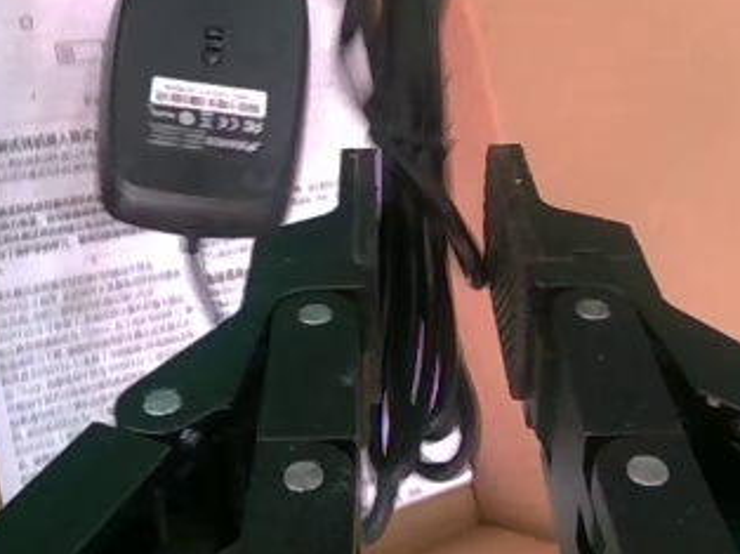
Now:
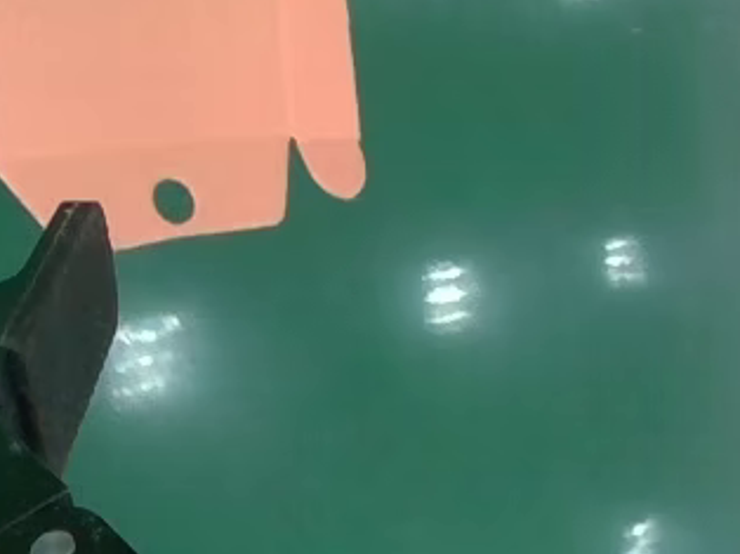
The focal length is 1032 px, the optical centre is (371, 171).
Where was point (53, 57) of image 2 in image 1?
hidden
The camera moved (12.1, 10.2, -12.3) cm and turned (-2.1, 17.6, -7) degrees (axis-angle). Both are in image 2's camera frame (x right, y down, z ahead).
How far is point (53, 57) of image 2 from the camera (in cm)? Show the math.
In image 1: hidden, so can't triangulate
Depth: about 46.3 cm
